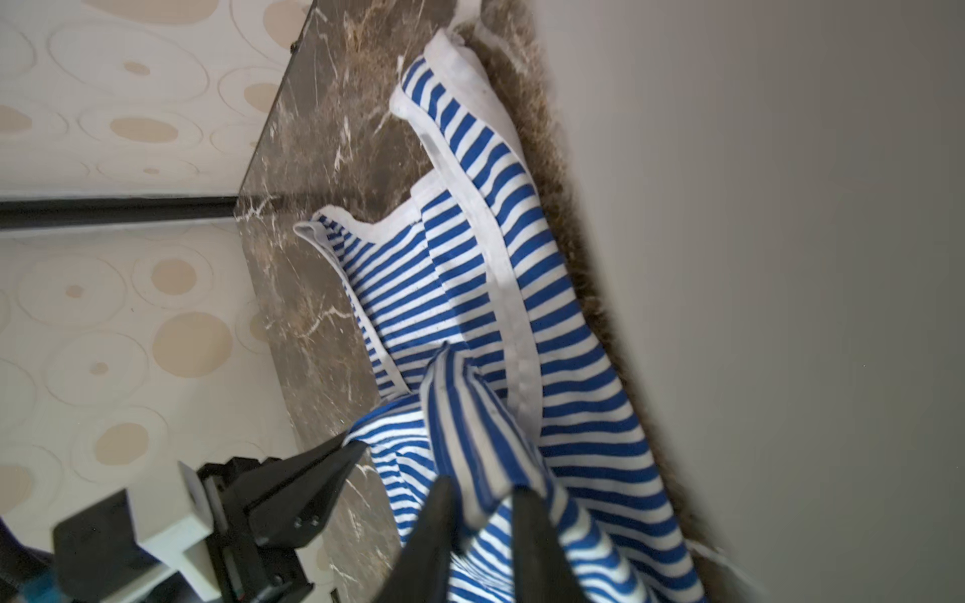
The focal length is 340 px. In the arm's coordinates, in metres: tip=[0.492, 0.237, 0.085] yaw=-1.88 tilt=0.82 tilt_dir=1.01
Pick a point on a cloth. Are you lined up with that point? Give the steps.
Cloth: pixel (454, 275)
Spot straight below the gripper: (483, 492)
Error right in the image ≈ -0.084 m
Error up in the image ≈ 0.036 m
Image right, in the arm's axes = (cos(yaw), sin(yaw)) = (cos(-1.88), sin(-1.88)) = (-0.304, -0.953)
Image up, in the arm's axes = (-sin(yaw), cos(yaw)) = (0.953, -0.304)
Move = error right × image right + error up × image up = -0.084 × (-0.304, -0.953) + 0.036 × (0.953, -0.304) = (0.060, 0.069) m
Target = tip + move = (0.492, 0.237) + (0.060, 0.069) = (0.552, 0.306) m
Length of the move = √(0.060² + 0.069²) = 0.091 m
Lined up (within 0.02 m)? 0.091 ≥ 0.02, so no
